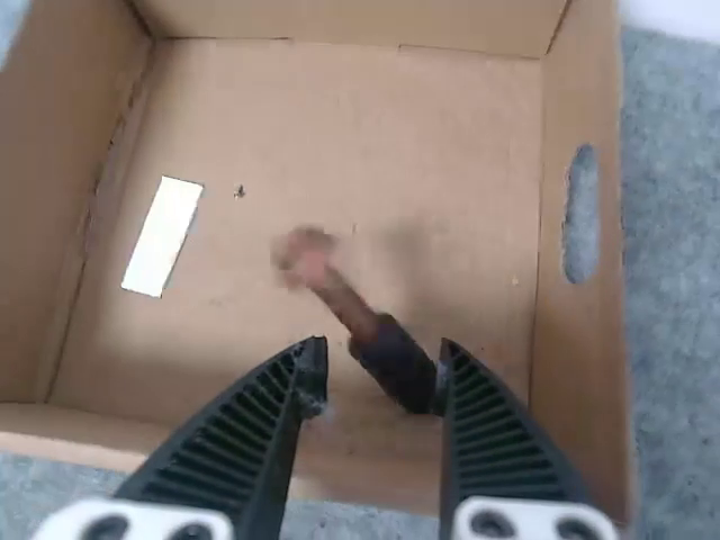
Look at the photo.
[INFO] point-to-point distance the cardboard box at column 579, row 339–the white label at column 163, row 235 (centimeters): 16.2
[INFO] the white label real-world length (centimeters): 5.1
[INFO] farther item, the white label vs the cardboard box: white label
